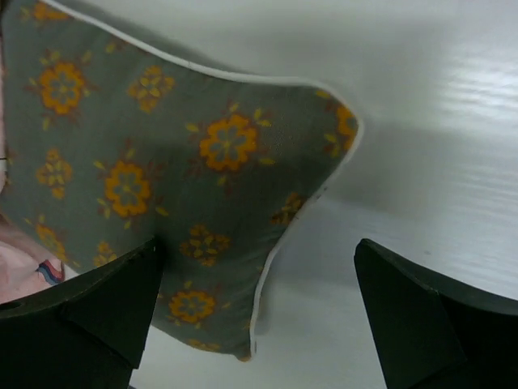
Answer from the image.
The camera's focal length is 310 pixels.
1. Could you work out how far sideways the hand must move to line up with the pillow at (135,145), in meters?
Left by 0.059 meters.
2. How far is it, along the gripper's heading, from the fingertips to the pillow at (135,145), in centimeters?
3.3 centimeters.
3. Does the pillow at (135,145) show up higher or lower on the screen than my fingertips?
Higher.
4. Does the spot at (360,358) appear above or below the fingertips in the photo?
Below.
